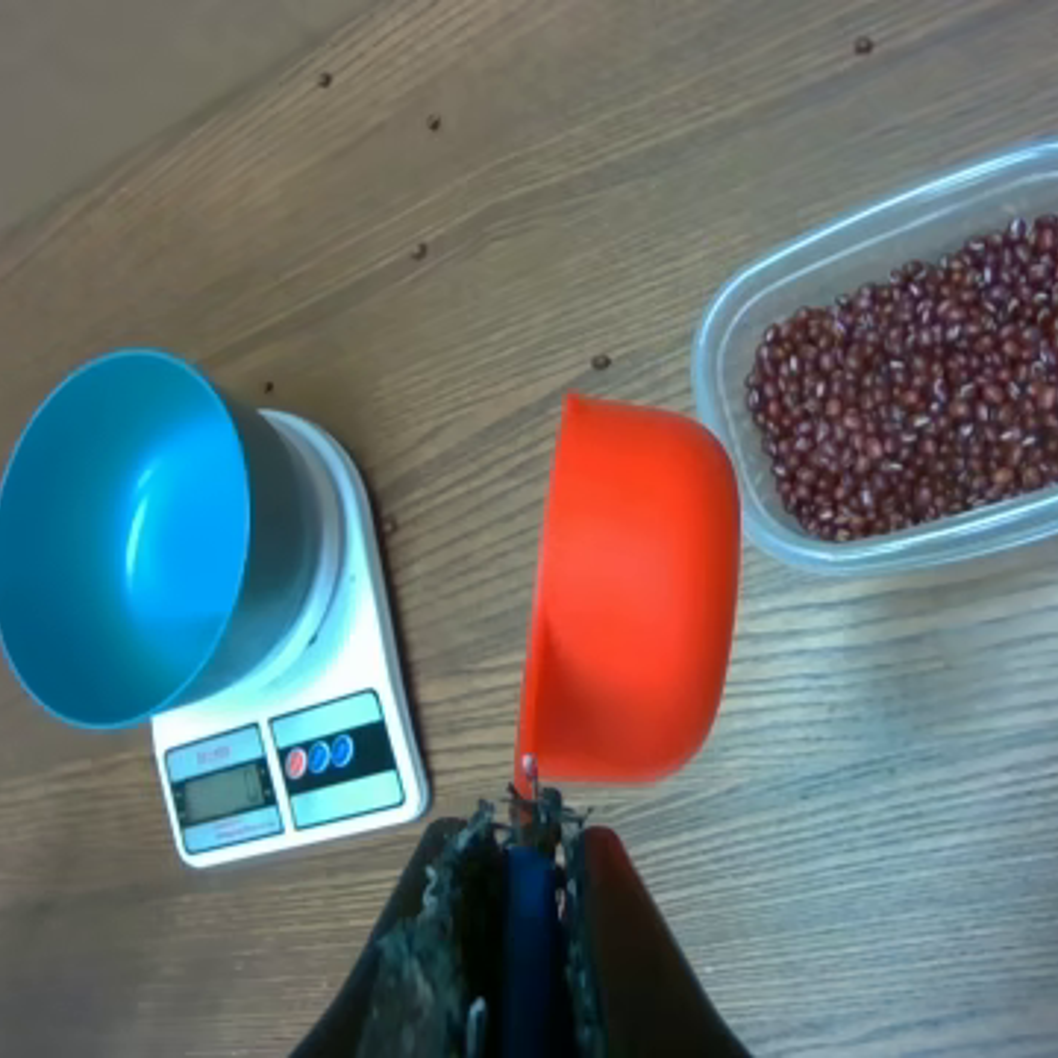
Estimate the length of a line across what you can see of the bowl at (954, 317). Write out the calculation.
Real span ≈ 12.0 cm
Edges: (906, 191), (1040, 539)
Apparent span = √((1040 − 906)² + (539 − 191)²) = 373 px
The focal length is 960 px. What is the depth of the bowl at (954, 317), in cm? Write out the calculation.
Depth = focal length × real span / apparent span = 960 × 12.0 / 373 = 30.9 cm
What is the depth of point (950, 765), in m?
0.348
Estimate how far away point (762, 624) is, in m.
0.386
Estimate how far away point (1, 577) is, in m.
0.451
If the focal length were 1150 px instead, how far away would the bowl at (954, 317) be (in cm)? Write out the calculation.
Depth = focal length × real span / apparent span = 1150 × 12.0 / 373 = 37.0 cm
